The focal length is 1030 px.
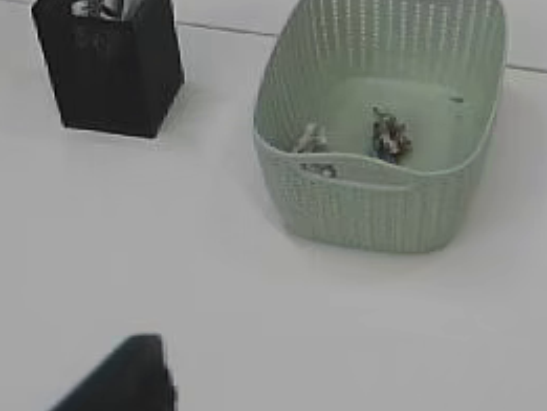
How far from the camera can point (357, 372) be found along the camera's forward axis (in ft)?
2.056

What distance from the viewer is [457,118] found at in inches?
30.45

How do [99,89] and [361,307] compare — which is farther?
[99,89]

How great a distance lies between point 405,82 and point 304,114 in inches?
3.83

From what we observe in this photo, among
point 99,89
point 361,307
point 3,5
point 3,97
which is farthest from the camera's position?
point 3,5

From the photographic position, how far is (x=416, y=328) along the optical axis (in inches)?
25.44

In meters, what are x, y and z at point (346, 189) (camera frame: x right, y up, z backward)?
(0.045, 0.010, -0.635)

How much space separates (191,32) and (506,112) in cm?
27.6

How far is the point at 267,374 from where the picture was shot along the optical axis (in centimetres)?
63.2

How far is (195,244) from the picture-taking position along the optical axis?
70.9cm

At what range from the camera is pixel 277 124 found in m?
0.703

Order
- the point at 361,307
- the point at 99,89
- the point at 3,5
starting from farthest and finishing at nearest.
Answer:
the point at 3,5 > the point at 99,89 > the point at 361,307

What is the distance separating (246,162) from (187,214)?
0.208ft

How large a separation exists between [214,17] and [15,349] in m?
0.352

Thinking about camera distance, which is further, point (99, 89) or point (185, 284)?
point (99, 89)

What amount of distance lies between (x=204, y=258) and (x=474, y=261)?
7.11 inches

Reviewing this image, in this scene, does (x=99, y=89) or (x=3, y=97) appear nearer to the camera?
(x=99, y=89)

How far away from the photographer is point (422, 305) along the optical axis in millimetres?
657

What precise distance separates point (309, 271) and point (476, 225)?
12.1 centimetres

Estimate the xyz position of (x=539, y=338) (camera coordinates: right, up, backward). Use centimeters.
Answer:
(16.5, -8.3, -63.2)

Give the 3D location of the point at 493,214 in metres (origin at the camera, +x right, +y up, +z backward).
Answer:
(0.153, -0.007, -0.706)

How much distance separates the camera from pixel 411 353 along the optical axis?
24.92 inches

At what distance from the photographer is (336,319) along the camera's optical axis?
65.5 centimetres
